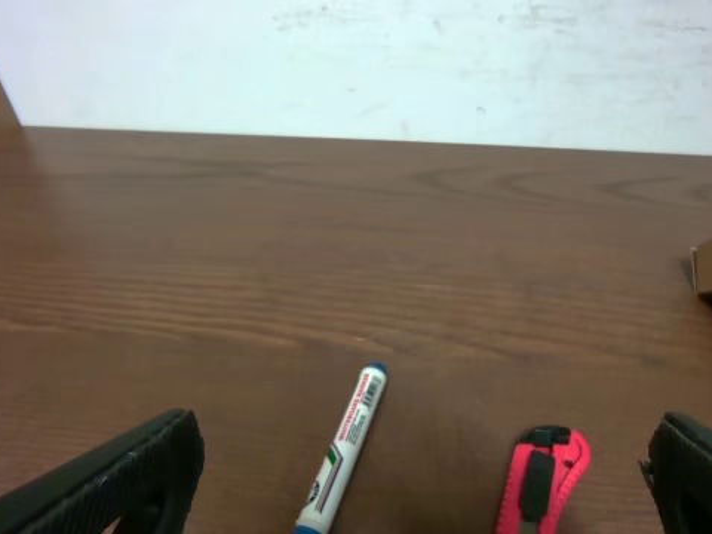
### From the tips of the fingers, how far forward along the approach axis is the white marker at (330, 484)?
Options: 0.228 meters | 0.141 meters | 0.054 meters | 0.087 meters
0.087 meters

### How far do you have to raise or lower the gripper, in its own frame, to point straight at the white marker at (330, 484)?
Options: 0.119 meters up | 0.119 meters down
0.119 meters down

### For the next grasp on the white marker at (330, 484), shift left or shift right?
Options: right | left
left

